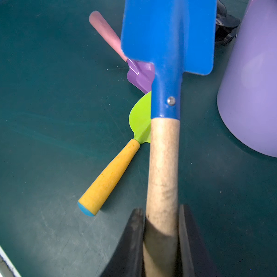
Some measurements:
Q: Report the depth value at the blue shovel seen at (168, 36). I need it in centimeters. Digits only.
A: 9.2
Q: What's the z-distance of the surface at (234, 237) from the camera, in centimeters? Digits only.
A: 18.6
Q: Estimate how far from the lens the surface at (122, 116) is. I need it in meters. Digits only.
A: 0.271
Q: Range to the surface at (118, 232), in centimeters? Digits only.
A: 20.0
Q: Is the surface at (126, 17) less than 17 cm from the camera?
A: Yes
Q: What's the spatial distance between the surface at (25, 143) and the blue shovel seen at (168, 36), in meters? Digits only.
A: 0.272
